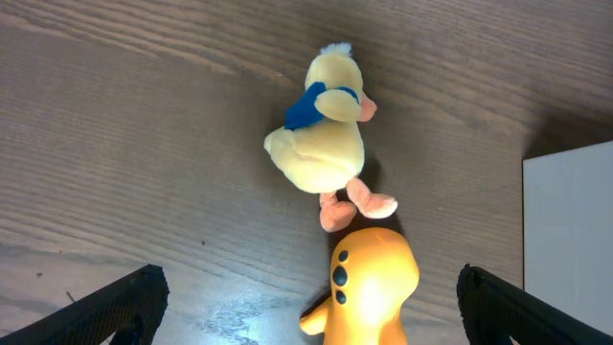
Along the tool axis, the yellow toy located at (374, 266) sits beyond the tool tip by 9.5 cm.
To be level with the yellow plush duck located at (313, 148), the gripper must still advance 13.5 cm.
Horizontally, the yellow toy located at (374, 266) is offset from the gripper to the right.
